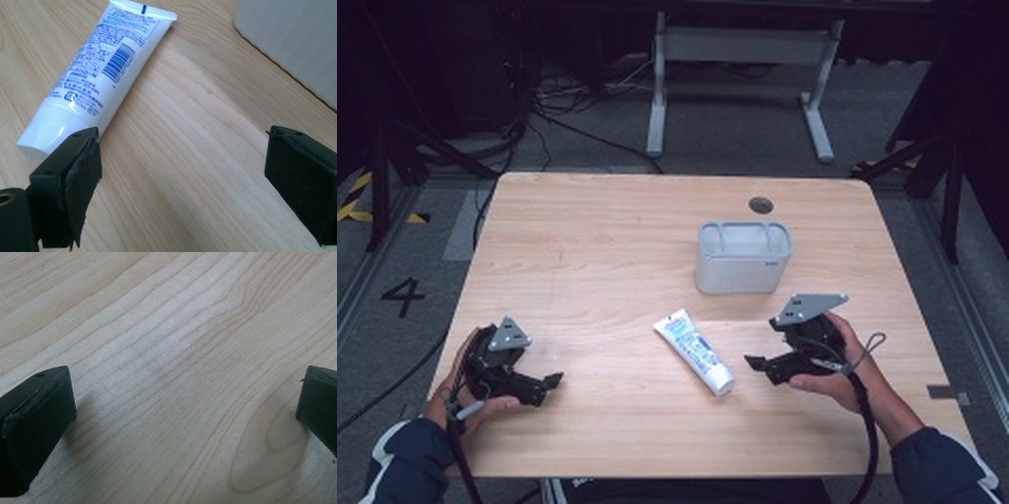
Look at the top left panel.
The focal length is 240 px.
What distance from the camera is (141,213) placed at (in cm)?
14.7

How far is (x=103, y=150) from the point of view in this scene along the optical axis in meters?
0.162

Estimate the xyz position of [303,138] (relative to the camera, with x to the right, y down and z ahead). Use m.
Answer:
(0.048, 0.004, 0.086)

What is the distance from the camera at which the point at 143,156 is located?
0.530ft

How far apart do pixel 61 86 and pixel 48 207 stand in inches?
3.76

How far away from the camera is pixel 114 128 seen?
0.556 feet

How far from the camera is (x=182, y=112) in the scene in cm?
17.7

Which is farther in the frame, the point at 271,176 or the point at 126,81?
the point at 126,81

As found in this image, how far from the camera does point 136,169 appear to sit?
15.8cm

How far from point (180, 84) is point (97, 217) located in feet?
0.362

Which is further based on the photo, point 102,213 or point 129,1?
point 129,1

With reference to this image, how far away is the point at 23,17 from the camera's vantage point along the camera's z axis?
0.211 metres

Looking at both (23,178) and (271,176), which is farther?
(23,178)

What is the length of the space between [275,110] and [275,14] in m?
0.068

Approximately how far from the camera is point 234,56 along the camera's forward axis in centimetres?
20.2

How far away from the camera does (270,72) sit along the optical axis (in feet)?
0.642

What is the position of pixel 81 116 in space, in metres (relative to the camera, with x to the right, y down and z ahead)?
(-0.049, -0.006, 0.135)

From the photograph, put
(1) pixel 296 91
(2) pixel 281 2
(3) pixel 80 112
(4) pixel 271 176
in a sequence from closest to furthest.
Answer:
(4) pixel 271 176 → (3) pixel 80 112 → (2) pixel 281 2 → (1) pixel 296 91

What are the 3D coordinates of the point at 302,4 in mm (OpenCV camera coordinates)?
(83, -76, 150)

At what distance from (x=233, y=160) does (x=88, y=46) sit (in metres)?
0.124

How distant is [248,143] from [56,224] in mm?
135

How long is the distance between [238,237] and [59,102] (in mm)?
131

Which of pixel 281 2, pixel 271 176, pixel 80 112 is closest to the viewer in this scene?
pixel 271 176
